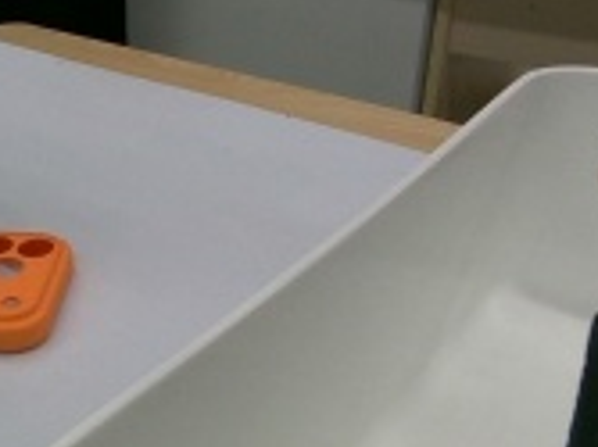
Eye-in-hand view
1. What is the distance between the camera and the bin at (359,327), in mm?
The depth is 223 millimeters.
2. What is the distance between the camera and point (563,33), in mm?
The depth is 1452 millimeters.
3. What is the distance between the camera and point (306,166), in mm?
The depth is 448 millimeters.
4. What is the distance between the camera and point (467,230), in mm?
The depth is 282 millimeters.
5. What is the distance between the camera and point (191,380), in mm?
The depth is 155 millimeters.
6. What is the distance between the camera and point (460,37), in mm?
The depth is 1545 millimeters.
